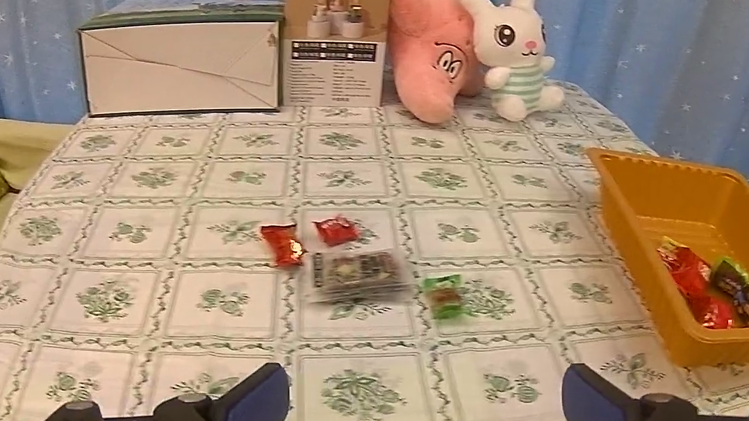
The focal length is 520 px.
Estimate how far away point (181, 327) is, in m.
0.344
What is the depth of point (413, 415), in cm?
31.8
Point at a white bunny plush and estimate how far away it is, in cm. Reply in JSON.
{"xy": [507, 30], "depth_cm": 63.2}
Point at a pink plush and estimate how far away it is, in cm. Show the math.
Pixel: (433, 58)
Edges: (389, 51), (472, 38)
Span in the image = √((472 − 389)² + (51 − 38)²) = 84 px
Actual span ≈ 11.3 cm
Depth = focal length × actual span ÷ span in the image = 520 × 11.3 ÷ 84 = 70.0 cm
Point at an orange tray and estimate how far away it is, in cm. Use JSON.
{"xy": [708, 209], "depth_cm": 54.8}
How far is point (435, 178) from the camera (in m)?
0.543
